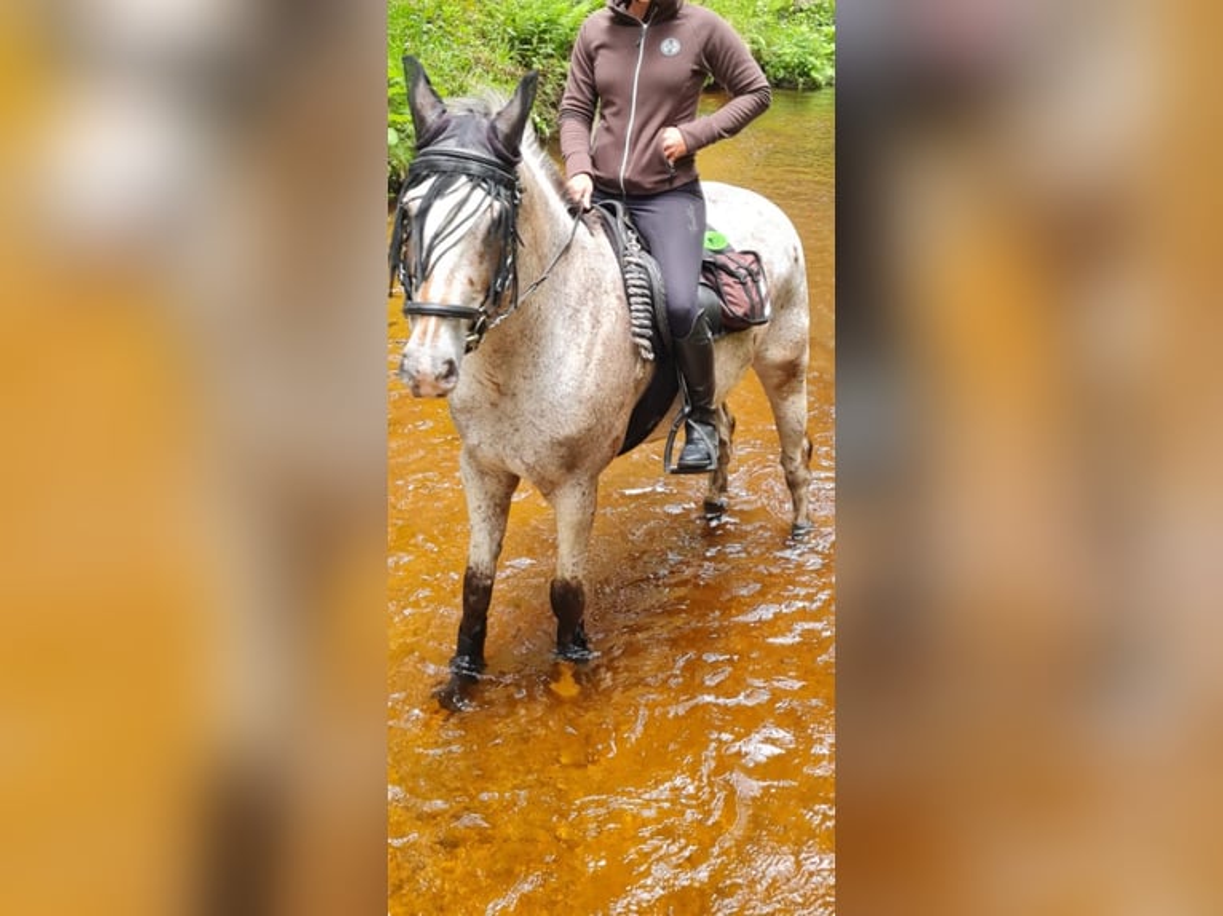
Prompt: Distance of the black riding boot from the lens? I need it in m.
Response: Roughly 3.83 m from the viewpoint.

Prompt: How long is the black riding boot? I need it in m.
Response: It's about 0.48 m long.

Prompt: Quick check: width of the saddle? I need it in m.
Response: Best guess: 0.44 m.

